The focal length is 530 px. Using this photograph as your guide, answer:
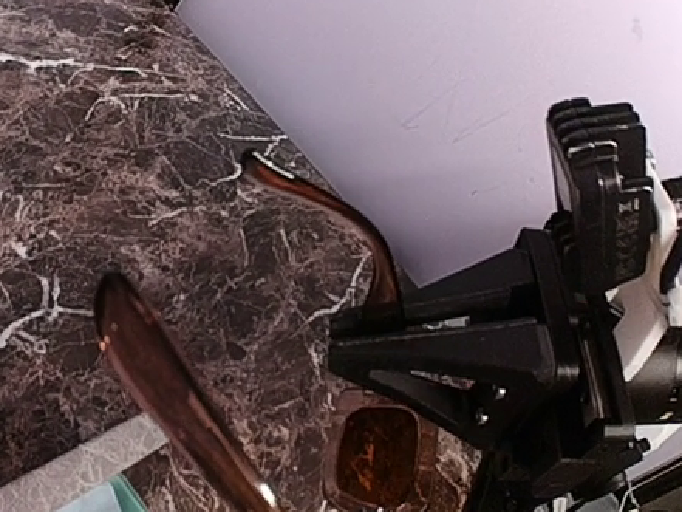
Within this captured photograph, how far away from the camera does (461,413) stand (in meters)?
0.200

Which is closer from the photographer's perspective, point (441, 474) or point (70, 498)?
point (70, 498)

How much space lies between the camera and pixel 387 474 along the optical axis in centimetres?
20.0

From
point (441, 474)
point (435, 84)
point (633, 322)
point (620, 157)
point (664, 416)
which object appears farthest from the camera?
point (435, 84)

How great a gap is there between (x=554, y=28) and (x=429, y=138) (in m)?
0.205

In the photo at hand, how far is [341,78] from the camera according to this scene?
26.20 inches

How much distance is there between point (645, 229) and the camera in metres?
0.128

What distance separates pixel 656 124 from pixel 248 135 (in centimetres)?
46.3

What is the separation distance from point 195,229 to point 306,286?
4.55 inches

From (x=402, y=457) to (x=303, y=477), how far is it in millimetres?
173

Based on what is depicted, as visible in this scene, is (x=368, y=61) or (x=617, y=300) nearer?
(x=617, y=300)

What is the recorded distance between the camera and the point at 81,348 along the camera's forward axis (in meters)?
0.292

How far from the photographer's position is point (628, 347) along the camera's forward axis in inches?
6.40

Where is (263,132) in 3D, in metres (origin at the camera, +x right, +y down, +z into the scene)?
(-0.090, -0.144, 0.603)

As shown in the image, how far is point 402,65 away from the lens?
627mm

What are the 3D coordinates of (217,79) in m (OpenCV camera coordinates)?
(-0.149, -0.214, 0.608)

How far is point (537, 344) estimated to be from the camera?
166 millimetres

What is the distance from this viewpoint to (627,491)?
64.6 cm

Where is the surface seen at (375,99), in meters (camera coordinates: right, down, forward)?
(0.044, -0.198, 0.654)

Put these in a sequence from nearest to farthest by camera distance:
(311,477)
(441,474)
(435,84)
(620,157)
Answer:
1. (620,157)
2. (311,477)
3. (441,474)
4. (435,84)

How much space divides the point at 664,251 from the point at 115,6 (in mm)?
633

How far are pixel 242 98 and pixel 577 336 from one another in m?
0.537

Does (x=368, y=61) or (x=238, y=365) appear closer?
(x=238, y=365)
